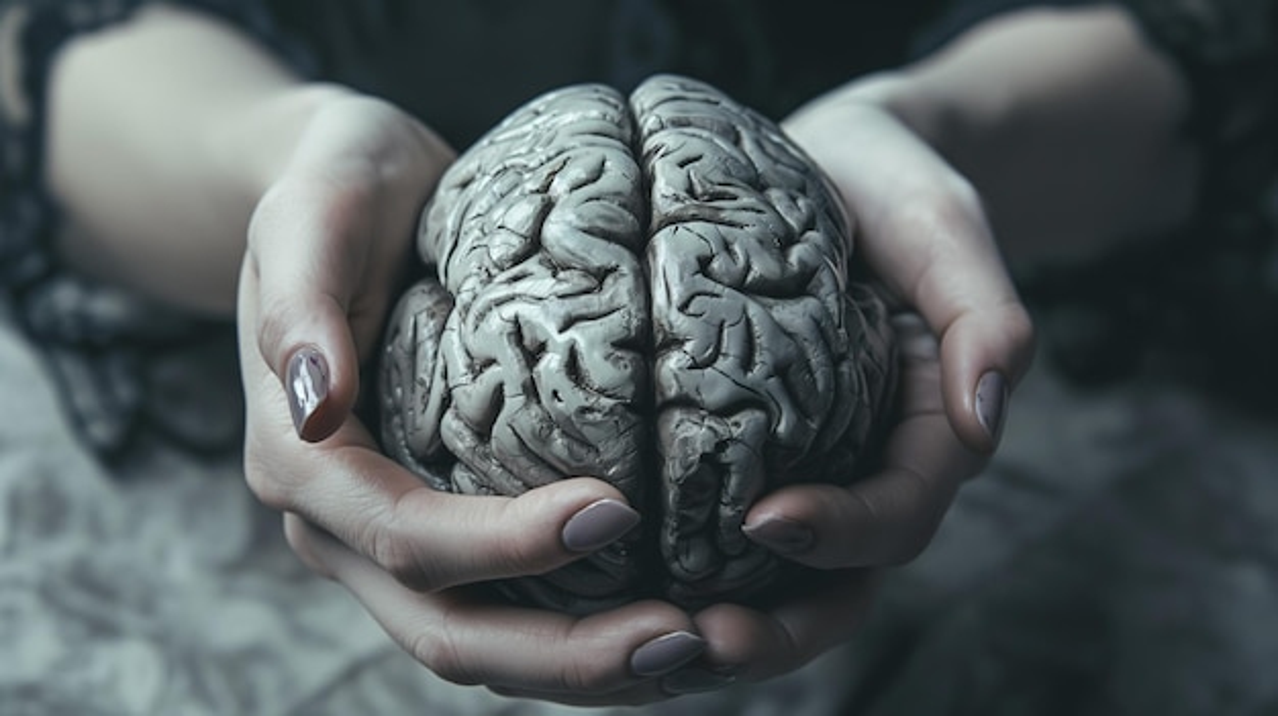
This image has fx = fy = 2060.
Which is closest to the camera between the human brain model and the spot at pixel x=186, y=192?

human brain model

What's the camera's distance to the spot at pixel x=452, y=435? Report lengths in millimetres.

519

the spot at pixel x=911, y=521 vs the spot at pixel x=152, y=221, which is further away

spot at pixel x=152, y=221

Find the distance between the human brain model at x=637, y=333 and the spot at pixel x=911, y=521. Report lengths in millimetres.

86

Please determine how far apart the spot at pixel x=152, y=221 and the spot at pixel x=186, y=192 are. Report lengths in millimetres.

29

